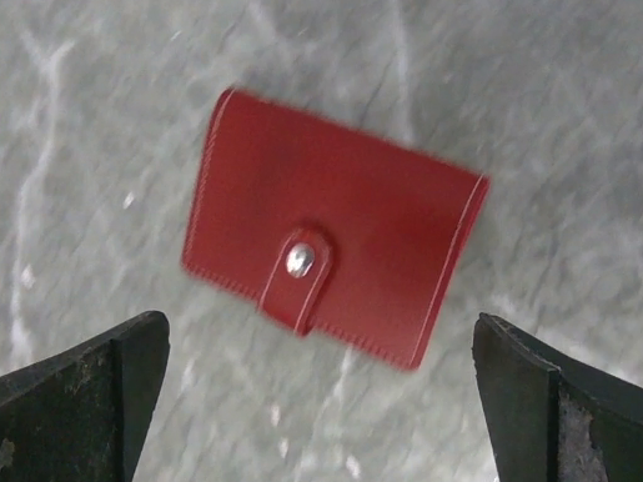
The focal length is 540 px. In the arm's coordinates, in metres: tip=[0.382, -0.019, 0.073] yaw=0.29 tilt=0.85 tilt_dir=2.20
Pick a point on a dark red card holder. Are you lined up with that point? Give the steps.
Dark red card holder: pixel (332, 220)
Spot straight below the gripper: (369, 304)
Offset right in the image ≈ -0.013 m
Offset up in the image ≈ 0.029 m
Image right, in the arm's axes = (cos(yaw), sin(yaw)) = (cos(0.29), sin(0.29)) = (0.958, 0.286)
Image up, in the arm's axes = (-sin(yaw), cos(yaw)) = (-0.286, 0.958)
Move = offset right × image right + offset up × image up = -0.013 × (0.958, 0.286) + 0.029 × (-0.286, 0.958) = (-0.021, 0.024) m
Target = tip + move = (0.382, -0.019) + (-0.021, 0.024) = (0.361, 0.005) m
Distance to move = √((-0.021)² + 0.024²) = 0.032 m
Lined up (within 0.02 m)? 0.032 ≥ 0.02, so no
